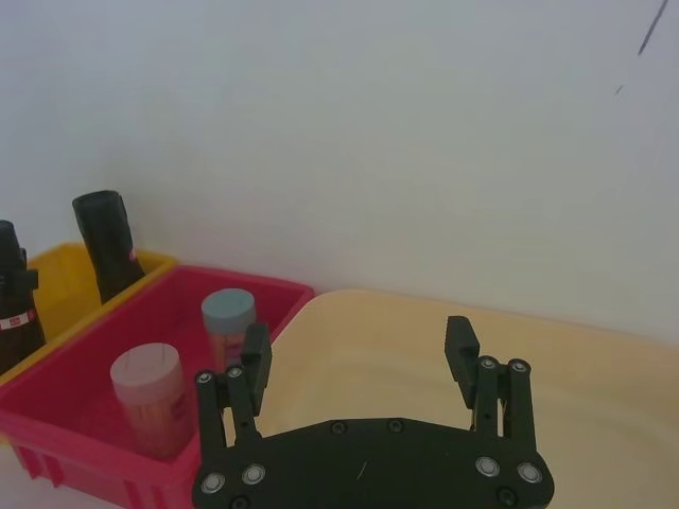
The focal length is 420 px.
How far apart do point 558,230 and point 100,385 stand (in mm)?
440

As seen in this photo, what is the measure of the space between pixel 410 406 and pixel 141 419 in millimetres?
229

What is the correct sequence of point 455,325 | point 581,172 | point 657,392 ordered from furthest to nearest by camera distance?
point 657,392 → point 581,172 → point 455,325

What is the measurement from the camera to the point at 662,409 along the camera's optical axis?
1.185ft

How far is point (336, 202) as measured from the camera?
41.7 centimetres

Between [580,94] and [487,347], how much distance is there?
23.4 cm

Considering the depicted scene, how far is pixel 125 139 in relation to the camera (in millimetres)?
474

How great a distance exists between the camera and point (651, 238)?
1.067 ft

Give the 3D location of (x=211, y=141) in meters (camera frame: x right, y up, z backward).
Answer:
(-0.137, 0.119, -0.437)

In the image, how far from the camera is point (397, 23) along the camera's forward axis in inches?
12.80

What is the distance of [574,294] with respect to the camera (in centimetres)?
37.0

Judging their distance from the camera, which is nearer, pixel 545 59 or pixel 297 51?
pixel 545 59

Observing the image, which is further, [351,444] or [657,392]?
[657,392]

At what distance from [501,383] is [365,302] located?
28.2cm

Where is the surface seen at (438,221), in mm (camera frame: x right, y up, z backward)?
(90, 31, -388)

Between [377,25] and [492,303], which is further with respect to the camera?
[492,303]

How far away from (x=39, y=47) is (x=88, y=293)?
298 mm

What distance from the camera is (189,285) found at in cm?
48.9

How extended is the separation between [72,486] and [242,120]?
1.120ft

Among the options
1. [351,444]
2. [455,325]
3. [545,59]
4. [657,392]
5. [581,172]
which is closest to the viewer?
[351,444]

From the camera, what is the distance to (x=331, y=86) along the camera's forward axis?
36.9 centimetres

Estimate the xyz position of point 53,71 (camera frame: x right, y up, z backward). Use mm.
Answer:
(-329, 209, -471)

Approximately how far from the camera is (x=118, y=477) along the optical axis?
254 millimetres
